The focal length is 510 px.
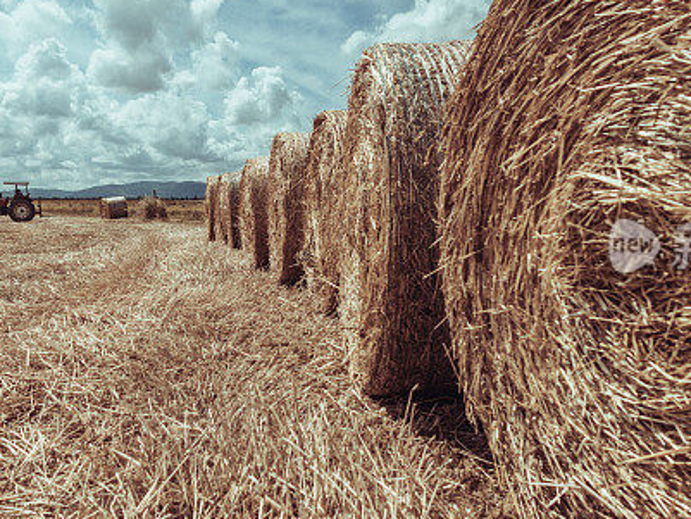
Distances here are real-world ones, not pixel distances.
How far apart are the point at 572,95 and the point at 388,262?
4.15 ft

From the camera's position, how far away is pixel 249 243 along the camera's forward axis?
27.8 ft

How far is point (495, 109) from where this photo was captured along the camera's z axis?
2187 millimetres

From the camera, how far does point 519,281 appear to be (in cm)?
216

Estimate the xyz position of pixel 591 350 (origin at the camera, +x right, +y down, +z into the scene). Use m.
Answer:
(0.87, 0.33, 1.94)

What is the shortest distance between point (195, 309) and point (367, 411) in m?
2.26

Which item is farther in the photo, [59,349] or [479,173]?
[59,349]

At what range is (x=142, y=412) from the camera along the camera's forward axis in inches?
106

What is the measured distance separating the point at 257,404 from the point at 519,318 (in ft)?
5.02

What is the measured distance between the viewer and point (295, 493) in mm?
2079

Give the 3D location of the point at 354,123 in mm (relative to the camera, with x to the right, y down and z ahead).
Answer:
(38, -1021, 3784)

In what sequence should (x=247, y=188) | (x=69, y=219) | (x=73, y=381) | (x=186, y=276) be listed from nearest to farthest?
(x=73, y=381), (x=186, y=276), (x=247, y=188), (x=69, y=219)

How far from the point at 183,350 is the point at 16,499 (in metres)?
1.58

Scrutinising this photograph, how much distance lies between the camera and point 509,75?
2.13 metres

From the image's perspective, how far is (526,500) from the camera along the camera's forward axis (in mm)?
2105

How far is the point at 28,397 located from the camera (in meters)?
2.85

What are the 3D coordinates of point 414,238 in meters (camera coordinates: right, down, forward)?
(0.36, -0.12, 2.86)

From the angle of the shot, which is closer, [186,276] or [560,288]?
[560,288]

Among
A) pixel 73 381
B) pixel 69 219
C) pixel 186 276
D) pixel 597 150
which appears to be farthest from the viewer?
pixel 69 219

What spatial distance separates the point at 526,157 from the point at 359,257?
62.6 inches

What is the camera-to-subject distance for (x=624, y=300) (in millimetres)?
1850

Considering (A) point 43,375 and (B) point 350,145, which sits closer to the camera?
(A) point 43,375

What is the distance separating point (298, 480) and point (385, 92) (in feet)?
6.87
